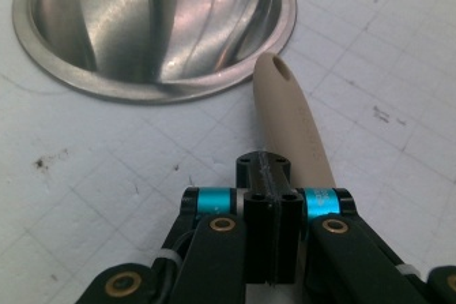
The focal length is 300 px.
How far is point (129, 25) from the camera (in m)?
0.144
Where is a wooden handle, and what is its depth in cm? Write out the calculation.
Pixel: (286, 119)
Endpoints: (264, 132), (312, 115)
Apparent size = √((312 - 264)² + (132 - 115)²) = 51 px
Real size ≈ 1.7 cm
Depth = focal length × real size / apparent size = 300 × 1.7 / 51 = 10.0 cm
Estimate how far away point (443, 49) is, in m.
0.158
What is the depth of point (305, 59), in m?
0.149
